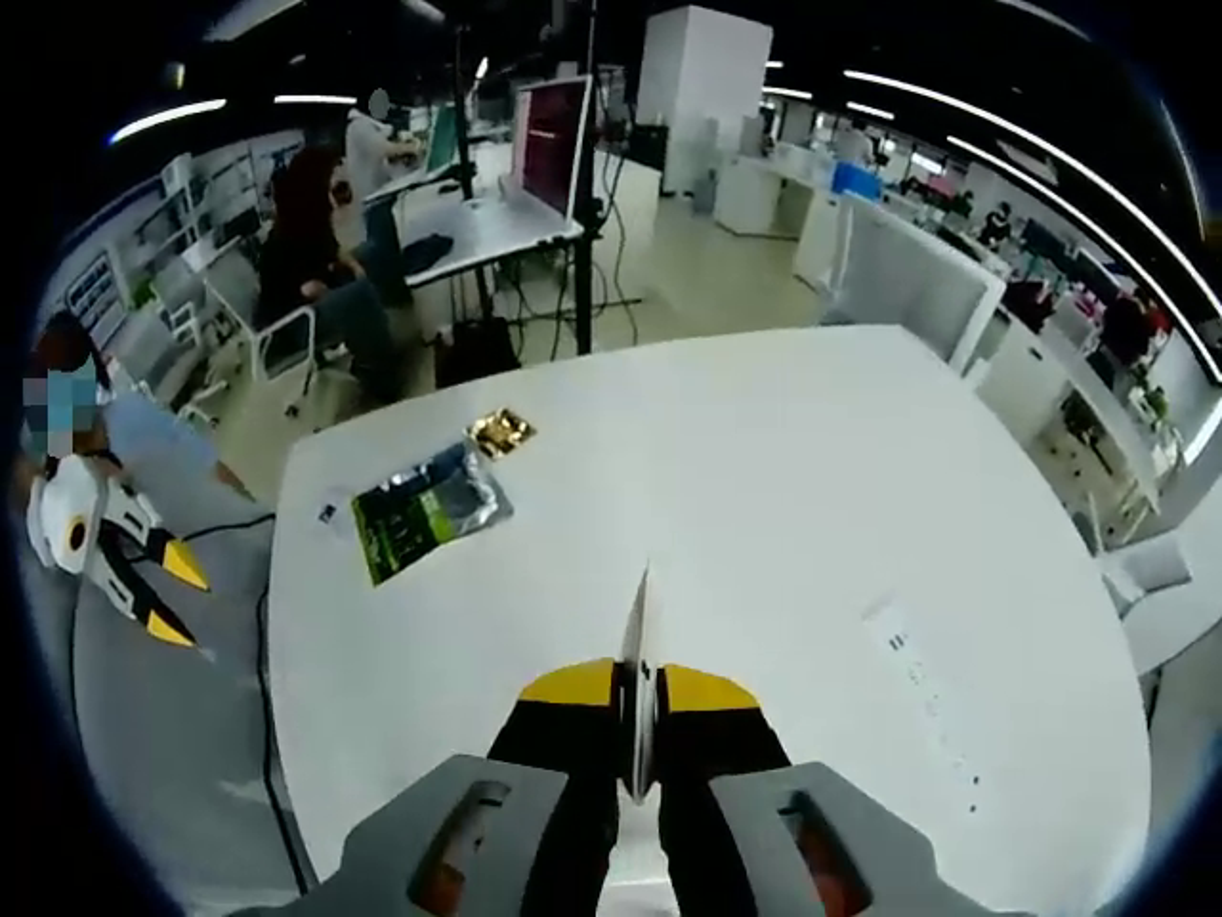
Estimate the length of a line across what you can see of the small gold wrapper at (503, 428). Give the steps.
True span ≈ 5.6 cm
Endpoints: (478, 446), (520, 418)
Span in pixels = √((520 − 478)² + (446 − 418)²) = 50 px
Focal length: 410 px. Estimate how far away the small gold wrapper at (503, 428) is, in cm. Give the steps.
Distance from the camera = focal length × true span / span in pixels = 410 × 5.6 / 50 = 45.9 cm
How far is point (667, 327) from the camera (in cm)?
191.8
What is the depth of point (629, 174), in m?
1.474
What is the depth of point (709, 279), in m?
2.340
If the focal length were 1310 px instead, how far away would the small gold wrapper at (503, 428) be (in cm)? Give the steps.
Distance from the camera = focal length × true span / span in pixels = 1310 × 5.6 / 50 = 146.7 cm
